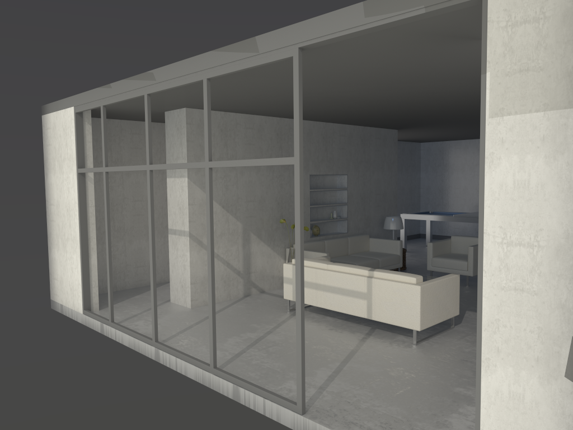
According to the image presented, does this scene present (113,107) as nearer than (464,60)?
No

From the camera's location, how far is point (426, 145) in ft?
42.2

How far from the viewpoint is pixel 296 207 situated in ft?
10.9

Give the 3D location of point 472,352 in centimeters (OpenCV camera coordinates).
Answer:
(172, 127, 459)

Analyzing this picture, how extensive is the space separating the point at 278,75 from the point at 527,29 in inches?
92.0

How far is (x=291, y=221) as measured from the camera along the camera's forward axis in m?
7.45

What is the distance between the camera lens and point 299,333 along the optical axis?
3.38m

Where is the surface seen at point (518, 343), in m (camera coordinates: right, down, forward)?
(1.09, 0.60, 2.32)

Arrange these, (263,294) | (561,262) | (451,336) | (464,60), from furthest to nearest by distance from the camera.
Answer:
(263,294) → (451,336) → (464,60) → (561,262)

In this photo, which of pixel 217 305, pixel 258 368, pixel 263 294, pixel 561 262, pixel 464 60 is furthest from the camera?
pixel 263 294

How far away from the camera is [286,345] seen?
485 cm

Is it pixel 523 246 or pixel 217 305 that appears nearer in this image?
pixel 523 246

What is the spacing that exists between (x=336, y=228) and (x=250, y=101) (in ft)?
11.4

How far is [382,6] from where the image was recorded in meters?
2.74

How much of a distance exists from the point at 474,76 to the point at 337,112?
250cm

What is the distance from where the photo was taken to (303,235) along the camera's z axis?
10.9 feet

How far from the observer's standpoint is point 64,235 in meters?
6.34

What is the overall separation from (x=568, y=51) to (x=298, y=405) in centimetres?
265

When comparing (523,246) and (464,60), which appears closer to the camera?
(523,246)

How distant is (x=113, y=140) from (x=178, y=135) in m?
1.47

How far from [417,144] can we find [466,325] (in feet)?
26.7

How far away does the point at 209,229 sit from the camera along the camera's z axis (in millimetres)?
4059

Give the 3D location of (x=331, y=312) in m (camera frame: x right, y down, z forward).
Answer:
(0.54, 1.18, 5.99)
